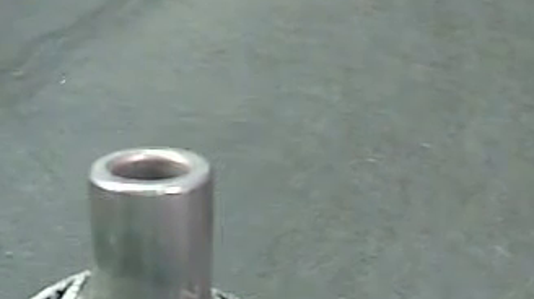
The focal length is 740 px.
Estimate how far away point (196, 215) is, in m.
0.114
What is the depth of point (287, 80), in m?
0.279
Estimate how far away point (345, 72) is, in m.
0.280
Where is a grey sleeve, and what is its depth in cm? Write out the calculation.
Pixel: (150, 234)
Edges: (93, 273), (210, 273)
Size in pixels = 210 - 93 = 117 px
Real size ≈ 1.9 cm
Distance from the camera = focal length × real size / size in pixels = 740 × 1.9 / 117 = 12.0 cm
